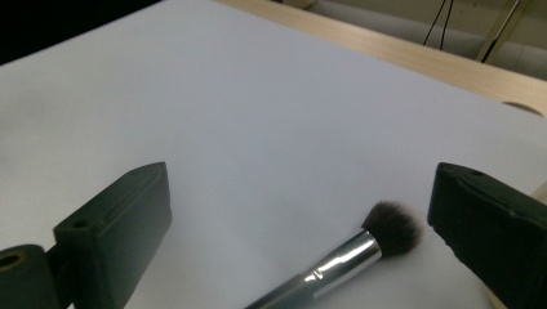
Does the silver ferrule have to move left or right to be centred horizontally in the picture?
left
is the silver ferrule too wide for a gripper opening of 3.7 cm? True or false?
false
